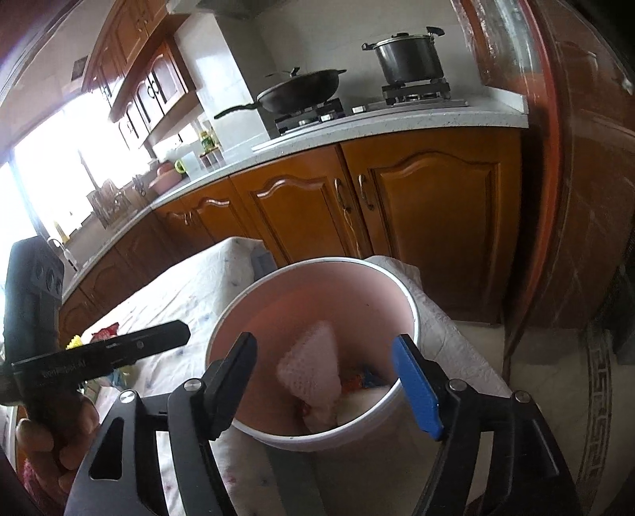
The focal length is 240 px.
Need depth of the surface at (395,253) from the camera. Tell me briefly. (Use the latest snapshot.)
Depth: 749 mm.
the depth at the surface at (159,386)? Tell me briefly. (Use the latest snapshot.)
Maybe 243 mm.
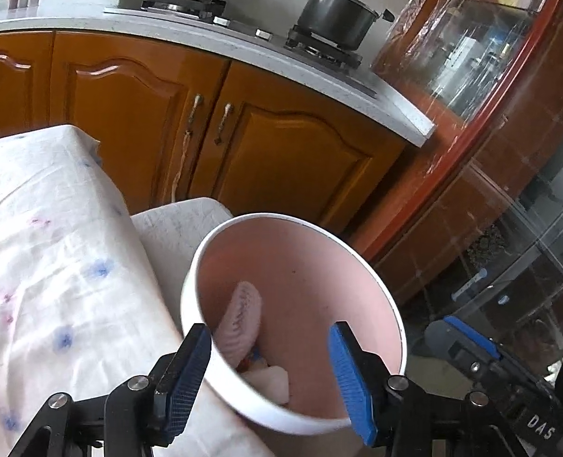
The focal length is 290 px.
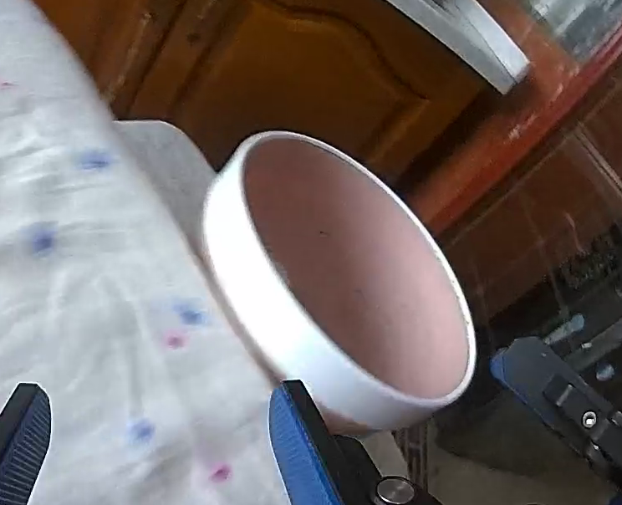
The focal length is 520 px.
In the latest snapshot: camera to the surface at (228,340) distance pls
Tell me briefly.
Depth: 244 mm.
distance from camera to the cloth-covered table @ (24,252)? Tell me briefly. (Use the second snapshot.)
162 mm, roughly.
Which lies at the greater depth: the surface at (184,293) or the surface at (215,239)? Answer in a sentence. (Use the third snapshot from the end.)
I think the surface at (215,239).
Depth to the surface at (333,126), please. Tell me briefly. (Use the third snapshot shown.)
832 mm from the camera.
